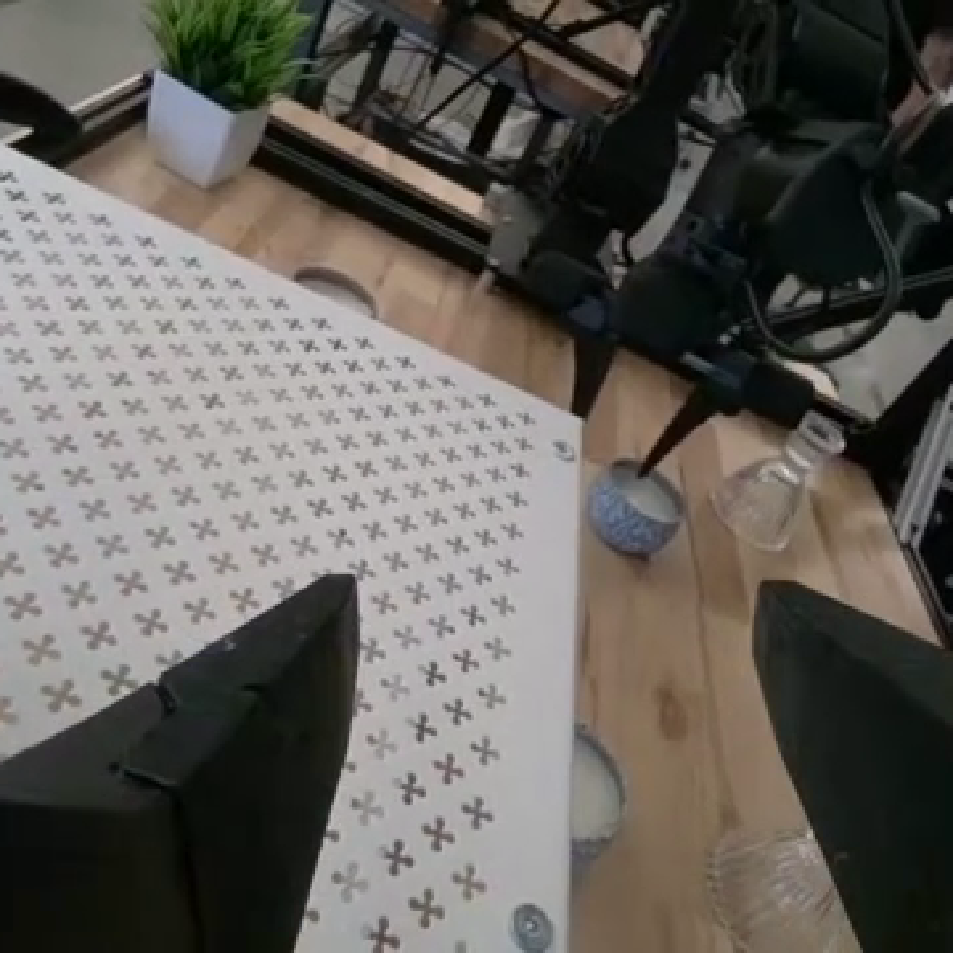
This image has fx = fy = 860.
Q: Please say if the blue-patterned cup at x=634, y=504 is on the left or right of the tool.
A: Right.
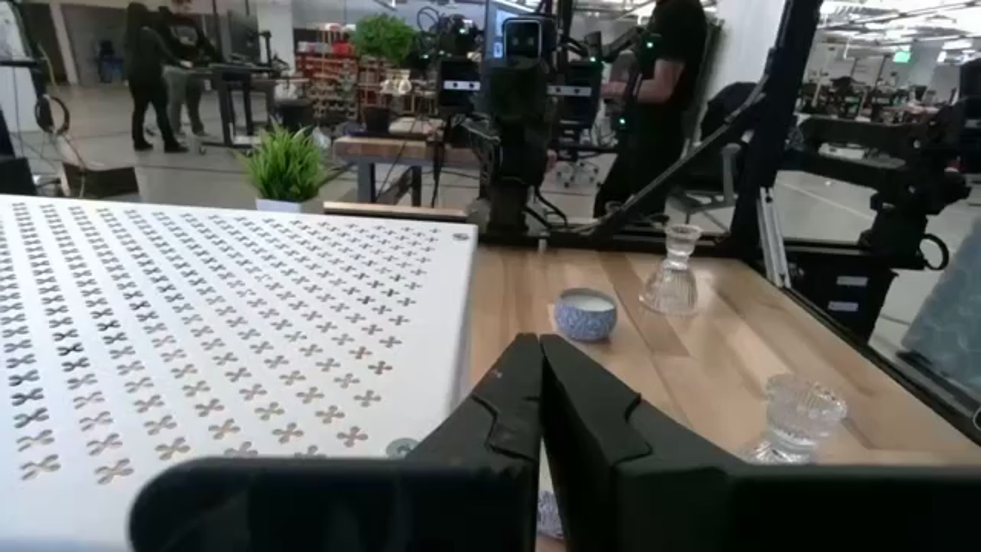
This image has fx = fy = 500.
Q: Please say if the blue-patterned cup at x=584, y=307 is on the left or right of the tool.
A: Right.
